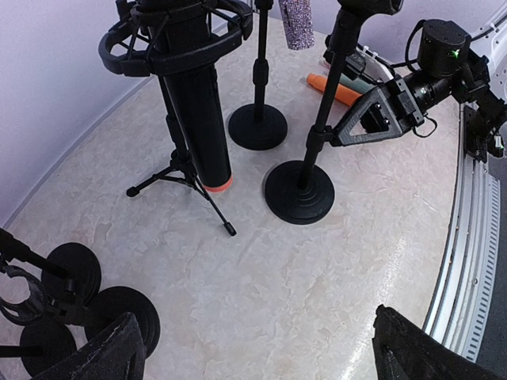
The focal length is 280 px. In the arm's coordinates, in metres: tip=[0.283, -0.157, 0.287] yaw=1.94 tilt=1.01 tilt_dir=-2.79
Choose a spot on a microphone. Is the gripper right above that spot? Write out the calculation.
Microphone: pixel (296, 11)
Where the gripper would land: (252, 340)
Offset right in the image ≈ 0.055 m
Offset up in the image ≈ 0.327 m
Image right, in the arm's axes = (cos(yaw), sin(yaw)) = (cos(1.94), sin(1.94)) = (-0.361, 0.933)
Image up, in the arm's axes = (-sin(yaw), cos(yaw)) = (-0.933, -0.361)
Move = offset right * image right + offset up * image up = 0.055 * (-0.361, 0.933) + 0.327 * (-0.933, -0.361) = (-0.325, -0.067) m
Goal = tip + move = (0.283, -0.157) + (-0.325, -0.067) = (-0.042, -0.224) m
Distance to move = sqrt((-0.325)^2 + (-0.067)^2) = 0.332 m
Lined up (within 0.02 m)? 0.332 >= 0.02, so no
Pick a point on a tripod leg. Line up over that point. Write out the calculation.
Tripod leg: pixel (227, 225)
Where the gripper would land: (252, 340)
Offset right in the image ≈ -0.034 m
Offset up in the image ≈ 0.162 m
Image right, in the arm's axes = (cos(yaw), sin(yaw)) = (cos(1.94), sin(1.94)) = (-0.361, 0.933)
Image up, in the arm's axes = (-sin(yaw), cos(yaw)) = (-0.933, -0.361)
Move = offset right * image right + offset up * image up = -0.034 * (-0.361, 0.933) + 0.162 * (-0.933, -0.361) = (-0.139, -0.090) m
Goal = tip + move = (0.283, -0.157) + (-0.139, -0.090) = (0.144, -0.247) m
Distance to move = sqrt((-0.139)^2 + (-0.090)^2) = 0.166 m
Lined up before moving (within 0.02 m)? 0.166 >= 0.02, so no
